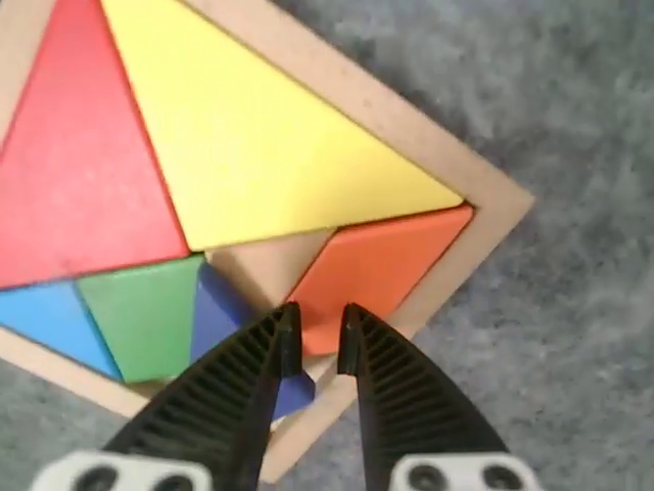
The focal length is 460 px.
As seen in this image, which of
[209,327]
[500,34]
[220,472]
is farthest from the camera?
[209,327]

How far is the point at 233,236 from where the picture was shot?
0.117 metres

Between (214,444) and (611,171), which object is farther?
(611,171)

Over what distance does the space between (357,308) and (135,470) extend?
0.216ft

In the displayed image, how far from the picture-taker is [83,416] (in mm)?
153

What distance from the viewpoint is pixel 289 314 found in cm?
11.8

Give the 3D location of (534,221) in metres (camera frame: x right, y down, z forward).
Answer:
(0.052, -0.006, 0.122)

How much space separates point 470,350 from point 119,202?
0.106 m

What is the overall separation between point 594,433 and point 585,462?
13 millimetres

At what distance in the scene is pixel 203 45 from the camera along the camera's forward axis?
99mm

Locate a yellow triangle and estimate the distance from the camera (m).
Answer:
(257,143), 0.107 m

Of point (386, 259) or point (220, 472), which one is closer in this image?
point (220, 472)

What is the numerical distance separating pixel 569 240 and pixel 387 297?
2.00 inches

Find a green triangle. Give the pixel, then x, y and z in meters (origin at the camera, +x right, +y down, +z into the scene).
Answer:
(148, 318), at (-0.052, 0.020, 0.128)

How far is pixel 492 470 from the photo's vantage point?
0.075 m

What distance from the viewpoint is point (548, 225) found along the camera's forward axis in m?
0.122

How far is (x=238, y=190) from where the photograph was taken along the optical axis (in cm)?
11.2

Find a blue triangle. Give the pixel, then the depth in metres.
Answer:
(41,318), 0.128 metres

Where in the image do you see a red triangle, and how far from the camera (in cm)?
(83, 174), 11.1 cm

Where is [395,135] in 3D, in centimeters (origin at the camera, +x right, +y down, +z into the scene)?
(1.4, -2.5, 10.6)

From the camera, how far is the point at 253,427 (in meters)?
0.089

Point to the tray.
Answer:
[409,143]
